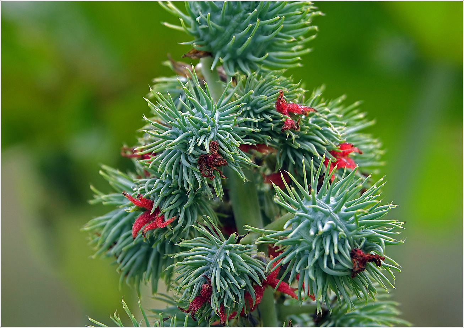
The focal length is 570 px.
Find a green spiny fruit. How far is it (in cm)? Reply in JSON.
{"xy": [333, 237], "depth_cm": 9.7}
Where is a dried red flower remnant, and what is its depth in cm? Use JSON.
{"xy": [147, 216], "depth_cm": 10.8}
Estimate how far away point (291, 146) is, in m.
0.11
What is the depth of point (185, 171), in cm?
10.2
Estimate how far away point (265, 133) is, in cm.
11.1
